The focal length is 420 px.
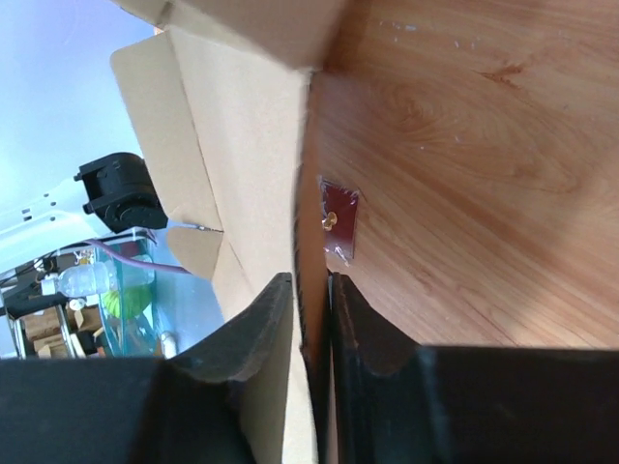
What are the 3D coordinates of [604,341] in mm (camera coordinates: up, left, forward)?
(-55, -147, 205)

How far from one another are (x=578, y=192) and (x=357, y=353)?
0.182 m

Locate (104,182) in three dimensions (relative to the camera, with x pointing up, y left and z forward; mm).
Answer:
(56, 231, 466)

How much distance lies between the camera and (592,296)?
205 mm

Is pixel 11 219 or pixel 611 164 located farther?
pixel 11 219

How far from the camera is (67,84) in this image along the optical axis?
2.234ft

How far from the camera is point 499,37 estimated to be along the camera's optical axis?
0.217 metres

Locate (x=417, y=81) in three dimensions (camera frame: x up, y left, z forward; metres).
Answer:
(0.097, -0.070, 0.266)

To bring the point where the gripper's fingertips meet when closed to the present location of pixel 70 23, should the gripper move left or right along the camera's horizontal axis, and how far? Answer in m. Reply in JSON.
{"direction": "left", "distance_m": 0.367}

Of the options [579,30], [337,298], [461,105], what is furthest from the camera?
[461,105]

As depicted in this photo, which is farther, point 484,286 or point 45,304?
point 45,304

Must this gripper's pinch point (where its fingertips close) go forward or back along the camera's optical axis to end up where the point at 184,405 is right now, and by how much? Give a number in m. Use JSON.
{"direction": "back", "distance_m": 0.110}

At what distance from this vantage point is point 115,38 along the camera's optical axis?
0.682 m

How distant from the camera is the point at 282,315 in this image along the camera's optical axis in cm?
10.5

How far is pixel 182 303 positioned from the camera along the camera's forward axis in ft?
2.623

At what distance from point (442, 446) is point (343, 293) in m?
0.084

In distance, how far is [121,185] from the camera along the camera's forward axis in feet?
1.524

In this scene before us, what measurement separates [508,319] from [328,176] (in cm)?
18.4

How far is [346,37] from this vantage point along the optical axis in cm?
30.9

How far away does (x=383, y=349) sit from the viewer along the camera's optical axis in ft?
0.252

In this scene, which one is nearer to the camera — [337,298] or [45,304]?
[337,298]

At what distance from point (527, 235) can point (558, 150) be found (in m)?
0.048

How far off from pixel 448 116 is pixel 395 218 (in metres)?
0.084

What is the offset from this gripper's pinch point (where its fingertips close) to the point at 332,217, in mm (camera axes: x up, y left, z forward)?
(30, -25, 211)

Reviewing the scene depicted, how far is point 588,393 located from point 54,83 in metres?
0.815

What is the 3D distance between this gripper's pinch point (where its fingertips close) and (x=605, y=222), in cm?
15.4

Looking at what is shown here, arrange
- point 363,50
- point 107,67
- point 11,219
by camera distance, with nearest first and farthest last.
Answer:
point 363,50, point 11,219, point 107,67
